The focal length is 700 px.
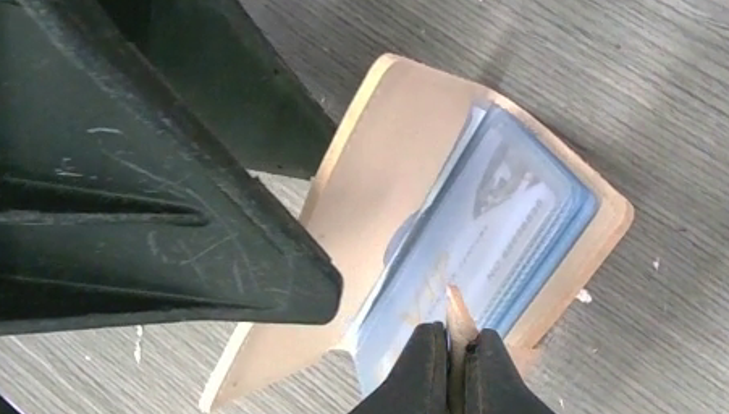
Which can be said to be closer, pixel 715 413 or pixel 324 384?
pixel 715 413

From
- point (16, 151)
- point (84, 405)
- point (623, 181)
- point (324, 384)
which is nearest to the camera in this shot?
point (16, 151)

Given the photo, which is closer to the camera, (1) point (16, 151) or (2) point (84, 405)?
(1) point (16, 151)

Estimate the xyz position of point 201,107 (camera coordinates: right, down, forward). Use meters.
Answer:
(-0.045, -0.028, 0.210)

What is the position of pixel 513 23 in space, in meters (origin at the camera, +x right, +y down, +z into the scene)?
(0.046, -0.057, 0.216)

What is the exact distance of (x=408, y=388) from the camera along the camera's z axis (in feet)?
0.34

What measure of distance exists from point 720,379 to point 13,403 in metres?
0.29

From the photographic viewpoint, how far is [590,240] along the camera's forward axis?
15.9cm

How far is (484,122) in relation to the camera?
7.01 inches

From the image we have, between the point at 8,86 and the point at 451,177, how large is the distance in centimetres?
9.6

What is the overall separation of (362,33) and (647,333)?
134 millimetres

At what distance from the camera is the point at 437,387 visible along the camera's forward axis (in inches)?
4.10

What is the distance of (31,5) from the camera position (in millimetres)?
119

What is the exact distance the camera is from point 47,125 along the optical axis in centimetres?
13.6

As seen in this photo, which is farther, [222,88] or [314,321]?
[222,88]

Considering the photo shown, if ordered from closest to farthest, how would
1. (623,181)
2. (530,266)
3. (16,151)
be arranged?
1. (16,151)
2. (530,266)
3. (623,181)

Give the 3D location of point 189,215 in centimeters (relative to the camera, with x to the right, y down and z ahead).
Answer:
(-3.4, 0.2, 14.5)

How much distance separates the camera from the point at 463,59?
0.22 metres

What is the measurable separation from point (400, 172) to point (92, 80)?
0.238 ft

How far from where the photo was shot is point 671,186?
0.652ft

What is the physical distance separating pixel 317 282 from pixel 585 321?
10.2 centimetres

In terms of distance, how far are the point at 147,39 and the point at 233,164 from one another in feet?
0.25

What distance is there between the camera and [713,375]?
198 millimetres
